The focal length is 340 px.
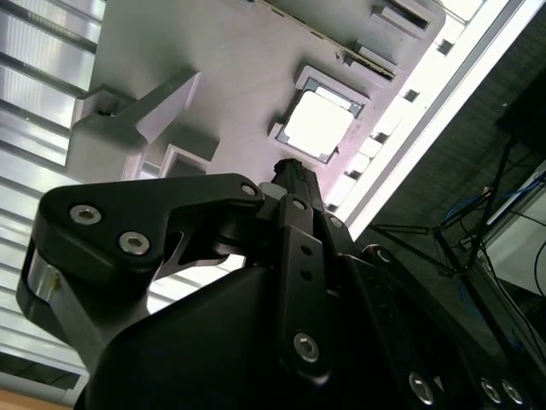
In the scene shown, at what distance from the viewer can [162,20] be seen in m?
0.240

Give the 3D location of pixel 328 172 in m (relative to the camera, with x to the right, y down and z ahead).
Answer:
(0.050, -0.027, 0.298)

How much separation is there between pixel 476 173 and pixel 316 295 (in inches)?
53.52

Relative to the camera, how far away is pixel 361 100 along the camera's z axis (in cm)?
25.1

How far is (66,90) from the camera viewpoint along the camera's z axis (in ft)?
0.903

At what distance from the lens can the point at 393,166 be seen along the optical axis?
30.0cm

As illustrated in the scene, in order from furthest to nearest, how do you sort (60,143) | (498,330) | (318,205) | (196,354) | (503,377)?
(498,330) → (60,143) → (318,205) → (503,377) → (196,354)

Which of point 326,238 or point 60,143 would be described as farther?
point 60,143

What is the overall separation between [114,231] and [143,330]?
0.024m

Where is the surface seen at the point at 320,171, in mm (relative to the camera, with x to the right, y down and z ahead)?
(43, -27, 298)

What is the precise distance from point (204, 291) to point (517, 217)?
4.477 ft

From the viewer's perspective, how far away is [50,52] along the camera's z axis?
25.9 cm

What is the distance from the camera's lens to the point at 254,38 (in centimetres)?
24.3

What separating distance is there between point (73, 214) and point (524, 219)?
1.405 metres

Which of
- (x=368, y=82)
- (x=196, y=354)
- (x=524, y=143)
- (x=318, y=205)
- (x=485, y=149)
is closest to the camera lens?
(x=196, y=354)

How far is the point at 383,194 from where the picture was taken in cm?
31.5

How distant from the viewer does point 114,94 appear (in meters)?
0.262

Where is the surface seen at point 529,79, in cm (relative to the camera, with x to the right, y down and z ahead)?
(80.0, -38.0, 103.8)

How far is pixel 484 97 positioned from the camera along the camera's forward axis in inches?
42.24

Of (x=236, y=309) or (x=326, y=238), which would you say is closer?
(x=236, y=309)

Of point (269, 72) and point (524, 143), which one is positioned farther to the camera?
point (524, 143)

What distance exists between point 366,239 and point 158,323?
1364 millimetres

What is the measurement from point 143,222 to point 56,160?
28.6cm
